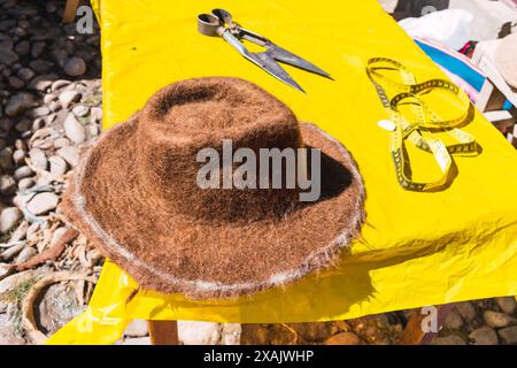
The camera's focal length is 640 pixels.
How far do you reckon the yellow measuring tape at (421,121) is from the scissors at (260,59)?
26.1 centimetres
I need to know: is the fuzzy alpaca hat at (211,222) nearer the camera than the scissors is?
Yes
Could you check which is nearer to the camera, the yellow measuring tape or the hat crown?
The hat crown
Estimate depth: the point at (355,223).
77.6 centimetres
